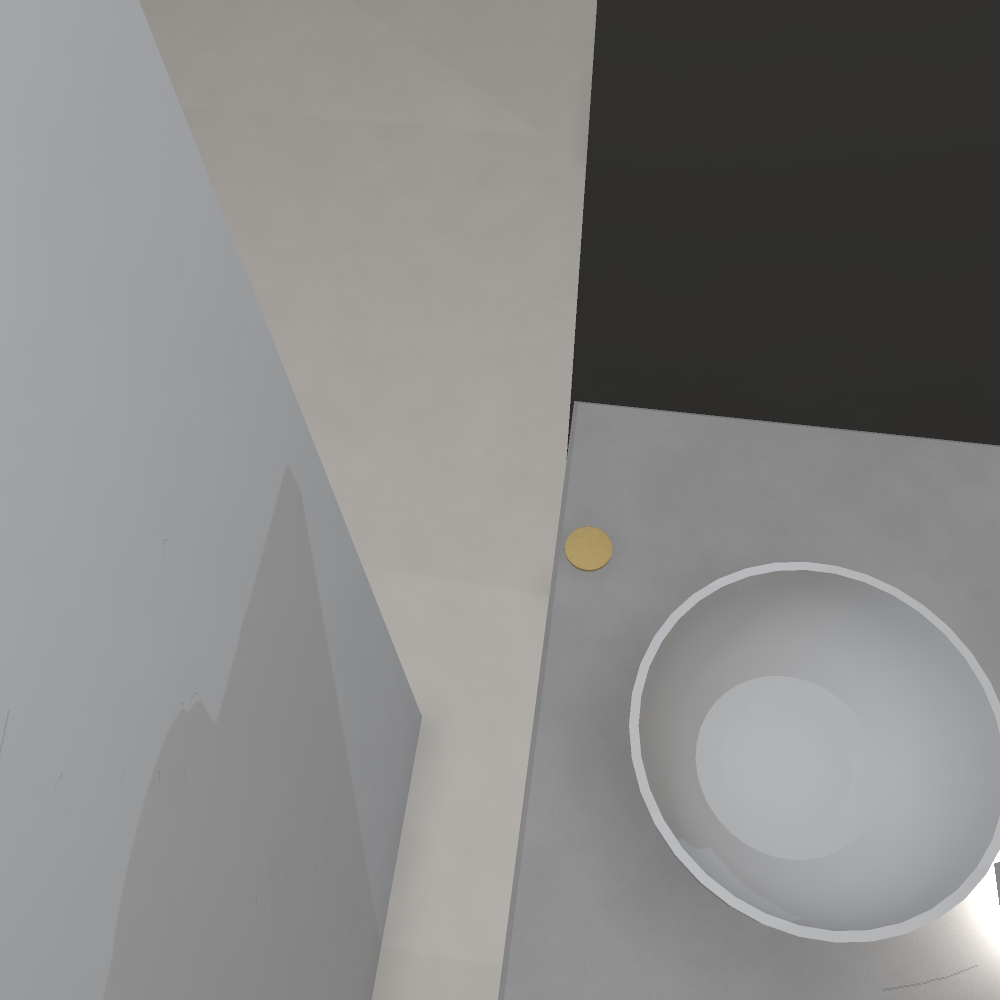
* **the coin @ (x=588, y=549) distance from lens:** 38 centimeters
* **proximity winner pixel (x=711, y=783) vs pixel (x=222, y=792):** pixel (x=711, y=783)
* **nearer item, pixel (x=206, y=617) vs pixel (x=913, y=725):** pixel (x=913, y=725)
